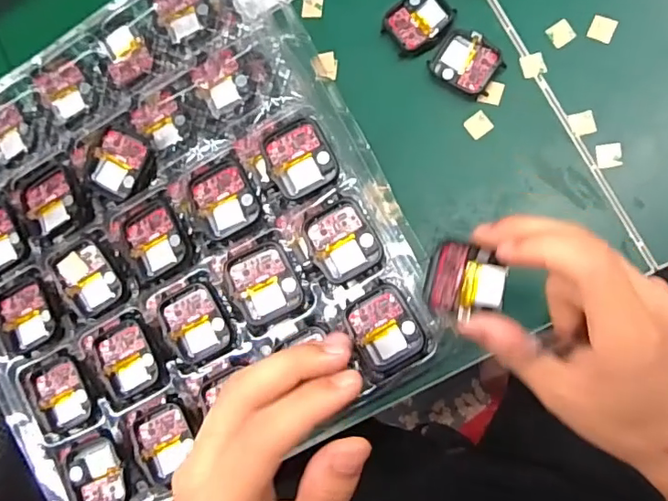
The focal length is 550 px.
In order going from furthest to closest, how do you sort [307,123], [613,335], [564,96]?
[564,96] → [307,123] → [613,335]

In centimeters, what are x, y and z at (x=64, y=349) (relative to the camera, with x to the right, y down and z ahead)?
(-16.6, 6.3, 35.7)

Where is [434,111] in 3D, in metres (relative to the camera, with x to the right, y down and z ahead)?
(0.072, -0.097, 0.384)

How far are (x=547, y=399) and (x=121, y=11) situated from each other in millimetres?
350

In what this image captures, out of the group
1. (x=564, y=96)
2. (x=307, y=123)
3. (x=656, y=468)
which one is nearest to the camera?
(x=656, y=468)

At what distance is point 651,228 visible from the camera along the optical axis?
338mm

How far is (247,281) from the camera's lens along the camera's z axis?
12.74 inches

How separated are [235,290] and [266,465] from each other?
5.05 inches

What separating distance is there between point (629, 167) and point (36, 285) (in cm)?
38.8

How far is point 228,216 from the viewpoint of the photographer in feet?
1.099

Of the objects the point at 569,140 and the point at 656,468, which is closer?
the point at 656,468

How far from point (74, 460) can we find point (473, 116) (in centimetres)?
33.9

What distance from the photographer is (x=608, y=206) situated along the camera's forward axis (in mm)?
346

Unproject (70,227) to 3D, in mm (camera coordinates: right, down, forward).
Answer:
(-162, -14, 359)

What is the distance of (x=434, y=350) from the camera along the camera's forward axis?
298 mm

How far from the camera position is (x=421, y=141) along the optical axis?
0.384m

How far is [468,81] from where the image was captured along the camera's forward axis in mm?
374

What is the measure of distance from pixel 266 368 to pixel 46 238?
0.661ft

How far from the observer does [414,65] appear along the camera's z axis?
1.274 ft

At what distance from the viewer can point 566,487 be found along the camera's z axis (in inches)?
18.94

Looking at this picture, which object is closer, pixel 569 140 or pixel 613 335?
pixel 613 335

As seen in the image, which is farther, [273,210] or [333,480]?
[273,210]

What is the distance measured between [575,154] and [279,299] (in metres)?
0.216
